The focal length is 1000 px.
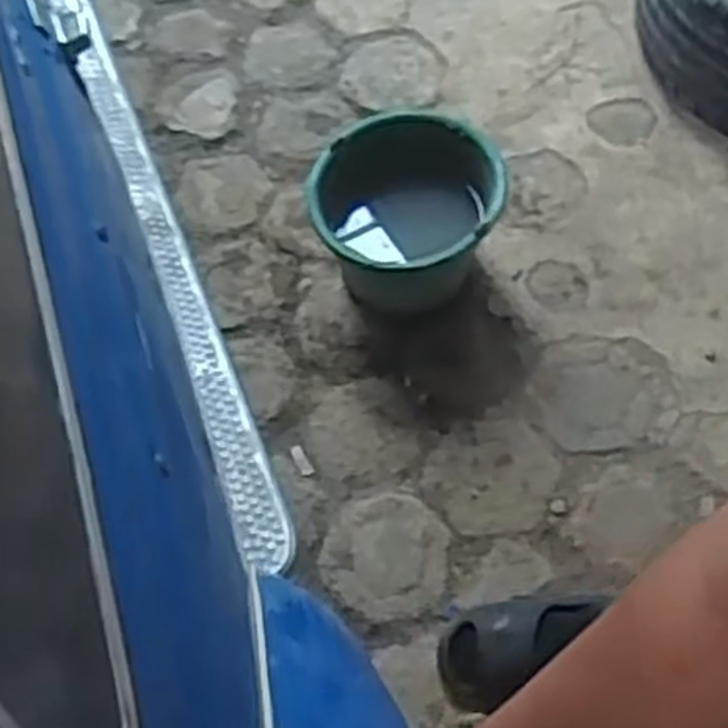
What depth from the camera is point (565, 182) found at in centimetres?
173.8

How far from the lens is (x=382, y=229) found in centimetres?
146.2

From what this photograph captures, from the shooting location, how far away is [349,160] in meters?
1.571

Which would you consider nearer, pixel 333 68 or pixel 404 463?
pixel 404 463

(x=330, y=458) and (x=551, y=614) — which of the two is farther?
(x=330, y=458)

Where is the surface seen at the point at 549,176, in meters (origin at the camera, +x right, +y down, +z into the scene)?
(0.308, -0.317, 1.747)

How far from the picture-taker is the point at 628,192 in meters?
1.717

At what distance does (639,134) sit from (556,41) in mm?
256

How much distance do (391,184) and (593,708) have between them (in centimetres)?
118.4

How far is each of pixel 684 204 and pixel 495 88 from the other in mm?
398

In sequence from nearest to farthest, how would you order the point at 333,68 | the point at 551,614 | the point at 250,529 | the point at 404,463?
1. the point at 250,529
2. the point at 551,614
3. the point at 404,463
4. the point at 333,68

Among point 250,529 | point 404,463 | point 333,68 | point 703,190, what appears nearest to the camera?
point 250,529

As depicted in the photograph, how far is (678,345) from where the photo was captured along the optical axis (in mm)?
1614

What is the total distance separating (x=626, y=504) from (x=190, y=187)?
0.917 metres

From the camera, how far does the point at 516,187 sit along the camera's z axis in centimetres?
174.4

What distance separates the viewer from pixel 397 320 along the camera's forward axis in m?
1.651

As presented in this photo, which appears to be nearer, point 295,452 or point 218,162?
point 295,452

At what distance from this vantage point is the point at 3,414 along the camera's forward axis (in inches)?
64.26

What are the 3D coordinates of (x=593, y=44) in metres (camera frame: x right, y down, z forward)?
(0.407, -0.575, 1.875)

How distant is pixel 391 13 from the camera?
76.37 inches

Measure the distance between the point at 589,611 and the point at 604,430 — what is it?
292 mm

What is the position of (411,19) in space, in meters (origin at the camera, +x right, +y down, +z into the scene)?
(0.084, -0.651, 1.933)

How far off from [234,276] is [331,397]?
0.282 m
